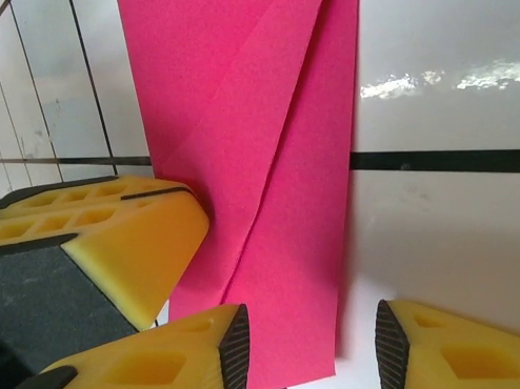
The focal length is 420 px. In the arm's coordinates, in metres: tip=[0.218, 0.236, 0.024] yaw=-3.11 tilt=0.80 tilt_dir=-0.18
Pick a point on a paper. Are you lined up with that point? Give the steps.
Paper: at (242, 47)
Going straight down, the gripper lands at: (353, 297)
Error right in the image ≈ -0.031 m
Error up in the image ≈ 0.059 m
Image right, in the arm's axes = (cos(yaw), sin(yaw)) = (cos(-3.11), sin(-3.11)) = (-1.000, -0.032)
Image up, in the arm's axes = (-sin(yaw), cos(yaw)) = (0.032, -1.000)
Move = error right · image right + error up · image up = -0.031 · (-1.000, -0.032) + 0.059 · (0.032, -1.000) = (0.033, -0.058) m
Goal = tip + move = (0.218, 0.236) + (0.033, -0.058) = (0.251, 0.178) m
Distance to move = √(0.033² + (-0.058)²) = 0.067 m
Lined up (within 0.02 m)? 0.067 ≥ 0.02, so no
